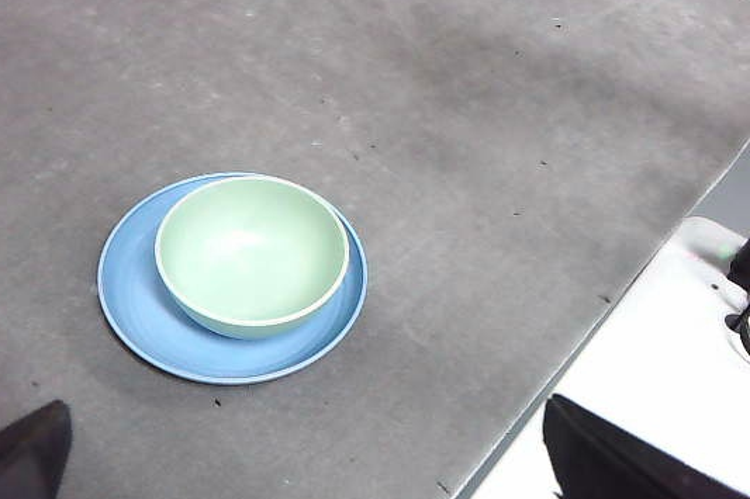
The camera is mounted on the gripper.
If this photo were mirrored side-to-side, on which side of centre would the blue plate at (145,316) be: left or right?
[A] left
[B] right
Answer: B
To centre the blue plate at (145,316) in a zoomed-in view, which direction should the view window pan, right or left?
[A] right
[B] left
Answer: B
